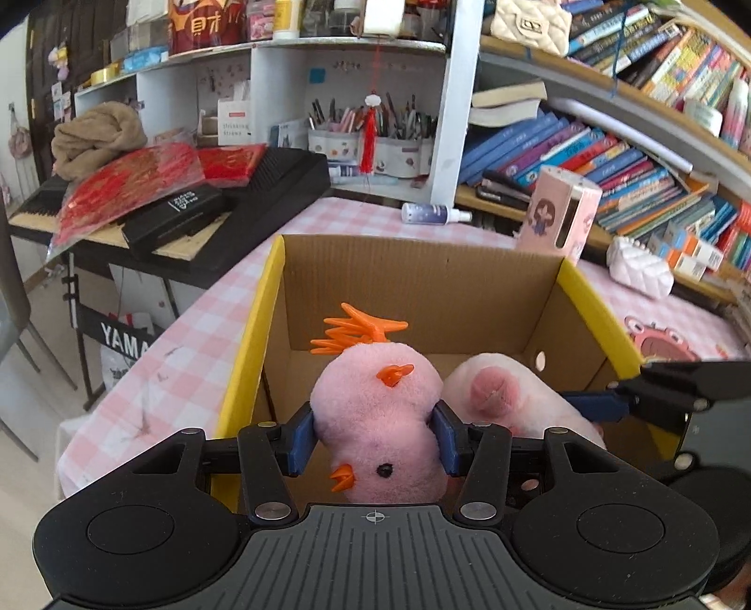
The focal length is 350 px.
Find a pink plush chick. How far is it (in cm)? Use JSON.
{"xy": [374, 397], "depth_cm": 12.0}
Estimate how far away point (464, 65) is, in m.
0.41
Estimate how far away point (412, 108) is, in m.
0.70
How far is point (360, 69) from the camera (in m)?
0.69
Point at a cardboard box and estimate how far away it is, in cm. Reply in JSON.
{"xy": [465, 301], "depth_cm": 29.5}
